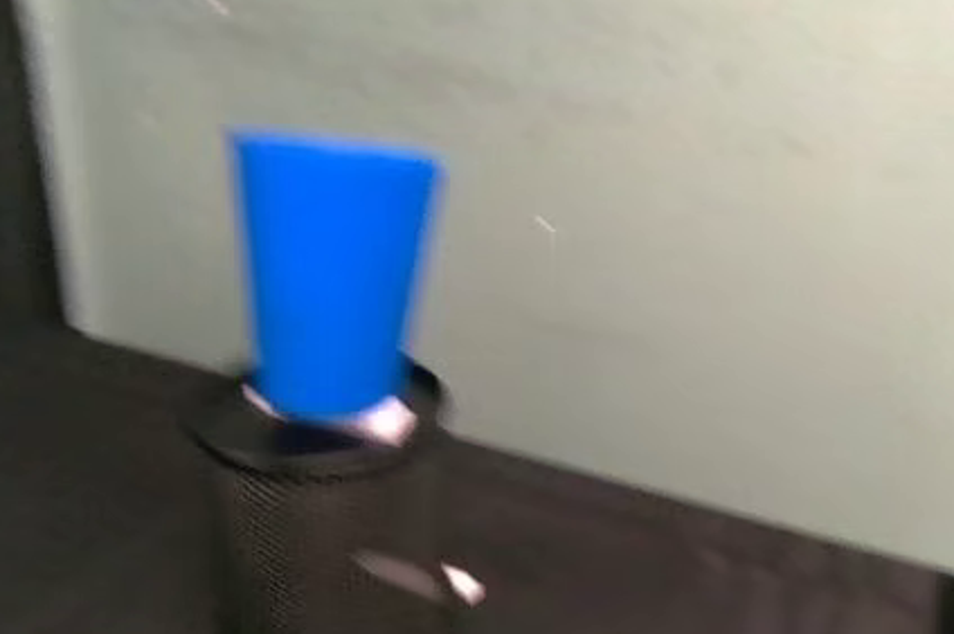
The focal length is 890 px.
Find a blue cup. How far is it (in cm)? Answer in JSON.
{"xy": [336, 210], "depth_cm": 24.6}
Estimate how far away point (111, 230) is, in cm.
90.0
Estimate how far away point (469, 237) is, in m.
0.766
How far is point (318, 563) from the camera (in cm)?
27.4
